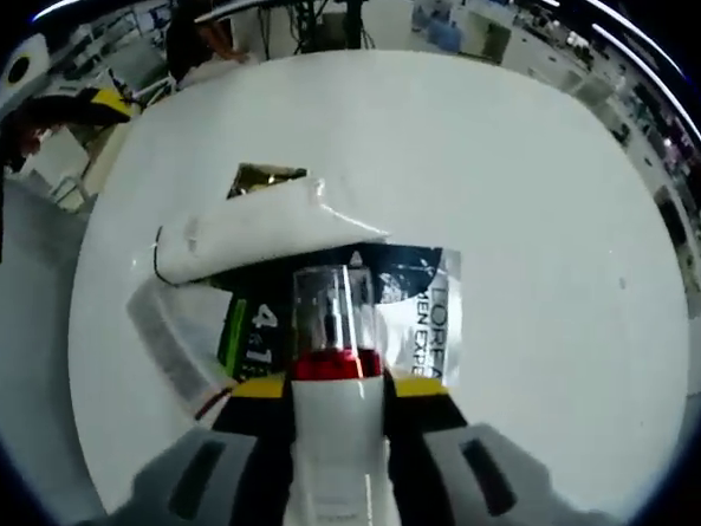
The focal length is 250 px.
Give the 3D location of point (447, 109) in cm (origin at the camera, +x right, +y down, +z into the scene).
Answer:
(11.3, -17.7, 23.0)

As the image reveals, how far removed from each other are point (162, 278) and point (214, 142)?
157 millimetres

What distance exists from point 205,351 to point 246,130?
20.8cm

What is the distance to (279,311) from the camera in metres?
0.135

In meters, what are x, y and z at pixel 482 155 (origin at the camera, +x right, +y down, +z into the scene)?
(0.129, -0.104, 0.199)

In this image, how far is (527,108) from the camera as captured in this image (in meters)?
0.265

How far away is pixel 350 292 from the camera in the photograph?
0.330 feet

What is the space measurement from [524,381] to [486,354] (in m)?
0.040

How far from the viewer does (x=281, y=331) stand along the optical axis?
0.130 m

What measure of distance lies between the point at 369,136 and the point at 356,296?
0.163 meters

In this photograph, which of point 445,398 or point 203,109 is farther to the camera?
point 203,109

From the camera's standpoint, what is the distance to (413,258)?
0.479 feet

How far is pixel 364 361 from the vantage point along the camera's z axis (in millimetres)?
94

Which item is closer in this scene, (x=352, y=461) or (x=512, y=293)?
(x=352, y=461)

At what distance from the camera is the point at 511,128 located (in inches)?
8.98

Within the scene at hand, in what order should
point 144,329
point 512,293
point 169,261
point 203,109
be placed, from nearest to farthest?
point 144,329
point 169,261
point 512,293
point 203,109

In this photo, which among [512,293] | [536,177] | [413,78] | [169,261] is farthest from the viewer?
[413,78]

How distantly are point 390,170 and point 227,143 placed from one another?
0.521 feet

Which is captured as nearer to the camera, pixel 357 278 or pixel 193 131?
pixel 357 278

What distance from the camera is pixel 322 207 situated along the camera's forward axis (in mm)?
135

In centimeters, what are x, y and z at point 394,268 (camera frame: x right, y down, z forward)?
(2.6, 0.3, 14.4)

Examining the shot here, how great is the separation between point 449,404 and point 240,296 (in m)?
0.125

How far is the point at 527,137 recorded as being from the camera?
0.735 ft
